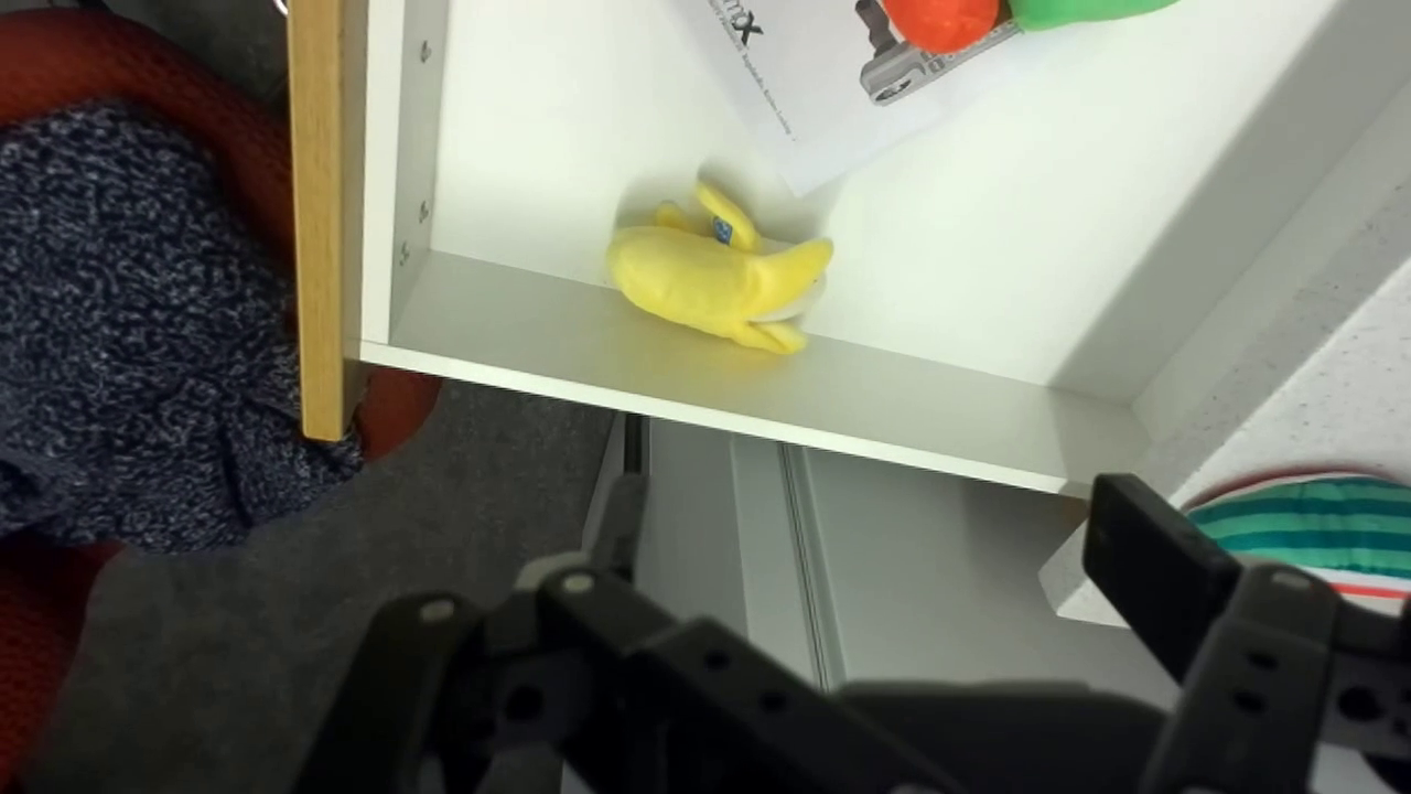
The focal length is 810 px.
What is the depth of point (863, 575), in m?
0.519
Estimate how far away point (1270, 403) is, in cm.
35.7
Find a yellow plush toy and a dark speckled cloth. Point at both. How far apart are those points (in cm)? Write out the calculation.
Yellow plush toy: at (712, 277), depth ≈ 43.8 cm
Dark speckled cloth: at (159, 459), depth ≈ 74.4 cm
Offset across the image ≈ 52.2 cm
Depth offset = 74.4 - 43.8 = 30.6 cm
Straight-line distance = sqrt(offset across the image^2 + depth offset^2) = sqrt(52.2^2 + 30.6^2) = 60.5 cm
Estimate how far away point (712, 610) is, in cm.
55.0
